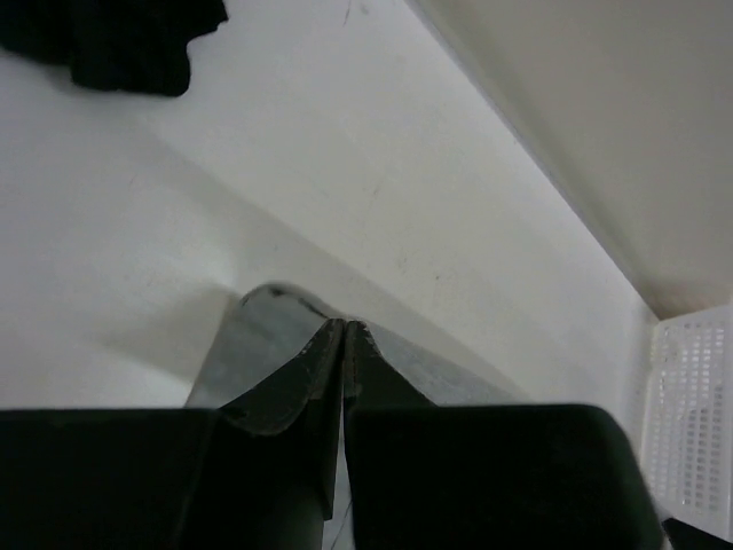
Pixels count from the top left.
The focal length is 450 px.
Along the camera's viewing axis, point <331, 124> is 315 mm out.
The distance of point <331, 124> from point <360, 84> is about 47 mm.
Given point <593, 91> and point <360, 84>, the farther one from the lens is point <593, 91>.
